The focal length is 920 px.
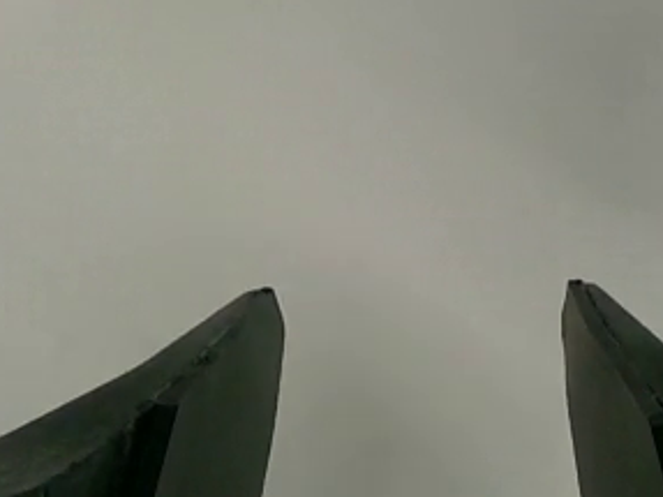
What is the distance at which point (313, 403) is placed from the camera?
0.332 m

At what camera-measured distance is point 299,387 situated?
33.5cm

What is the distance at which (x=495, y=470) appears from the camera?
0.306 m

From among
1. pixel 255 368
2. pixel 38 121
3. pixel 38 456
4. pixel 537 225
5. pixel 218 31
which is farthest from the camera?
pixel 38 121

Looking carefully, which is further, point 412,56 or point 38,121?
point 38,121

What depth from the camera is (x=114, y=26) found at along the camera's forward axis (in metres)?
0.376

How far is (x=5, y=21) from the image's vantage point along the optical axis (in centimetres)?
39.8

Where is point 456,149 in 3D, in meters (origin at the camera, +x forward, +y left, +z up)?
(0.317, -0.044, 0.035)

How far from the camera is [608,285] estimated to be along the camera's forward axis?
0.294 meters

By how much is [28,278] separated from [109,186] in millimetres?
50

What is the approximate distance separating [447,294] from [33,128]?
7.39 inches

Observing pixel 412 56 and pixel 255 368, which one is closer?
pixel 255 368

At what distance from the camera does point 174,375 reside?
0.108 metres

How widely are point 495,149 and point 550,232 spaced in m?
0.035

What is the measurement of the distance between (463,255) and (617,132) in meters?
0.067

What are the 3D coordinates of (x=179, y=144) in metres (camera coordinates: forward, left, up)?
(0.360, 0.058, 0.040)

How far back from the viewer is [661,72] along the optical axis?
0.954 feet

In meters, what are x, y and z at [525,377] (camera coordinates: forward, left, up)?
(0.303, -0.065, -0.043)

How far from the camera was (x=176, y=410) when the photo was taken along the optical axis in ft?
0.318

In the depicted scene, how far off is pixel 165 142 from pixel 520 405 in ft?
0.554

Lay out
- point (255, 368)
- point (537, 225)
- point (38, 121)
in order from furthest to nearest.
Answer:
point (38, 121), point (537, 225), point (255, 368)

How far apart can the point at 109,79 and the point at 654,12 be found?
0.700 ft

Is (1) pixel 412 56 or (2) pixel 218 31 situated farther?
(2) pixel 218 31
